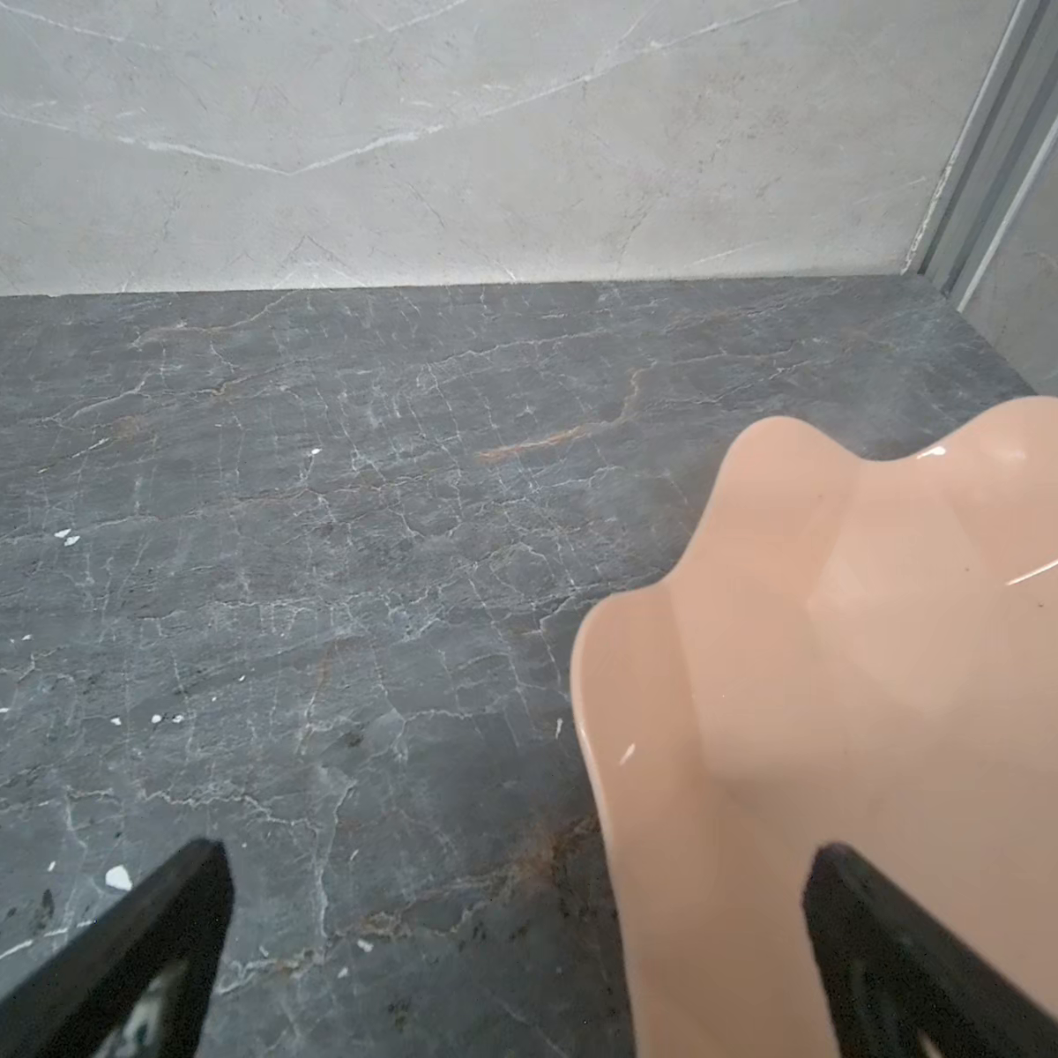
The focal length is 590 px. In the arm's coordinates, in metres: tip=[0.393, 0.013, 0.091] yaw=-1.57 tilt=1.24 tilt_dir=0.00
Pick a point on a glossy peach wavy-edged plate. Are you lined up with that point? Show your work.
Glossy peach wavy-edged plate: pixel (954, 659)
Where the gripper would land if it went straight down: (517, 978)
Offset right in the image: about 0.142 m
Offset up in the image: about 0.075 m
Image right, in the arm's axes = (cos(yaw), sin(yaw)) = (cos(-1.57), sin(-1.57)) = (0.001, -1.000)
Image up, in the arm's axes = (-sin(yaw), cos(yaw)) = (1.000, 0.001)
Move = offset right * image right + offset up * image up = 0.142 * (0.001, -1.000) + 0.075 * (1.000, 0.001) = (0.075, -0.142) m
Target = tip + move = (0.393, 0.013) + (0.075, -0.142) = (0.468, -0.129) m
Distance to move = sqrt(0.075^2 + (-0.142)^2) = 0.161 m
Lined up (within 0.02 m)? 0.161 >= 0.02, so no
